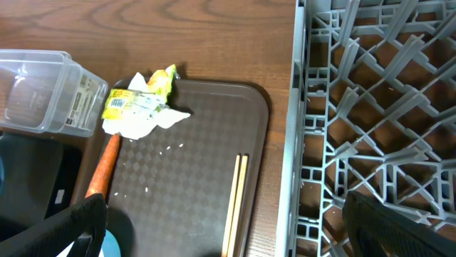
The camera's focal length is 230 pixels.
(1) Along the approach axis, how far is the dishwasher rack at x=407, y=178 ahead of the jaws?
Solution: about 0.135 metres
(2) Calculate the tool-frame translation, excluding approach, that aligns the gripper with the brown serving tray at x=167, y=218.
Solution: 0.089 metres to the left; 0.196 metres down
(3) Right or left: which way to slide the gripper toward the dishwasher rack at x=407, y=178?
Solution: right
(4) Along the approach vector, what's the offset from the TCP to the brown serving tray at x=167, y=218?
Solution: about 0.185 metres
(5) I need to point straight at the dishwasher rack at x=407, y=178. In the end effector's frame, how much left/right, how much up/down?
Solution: 0.199 metres to the right; 0.084 metres down
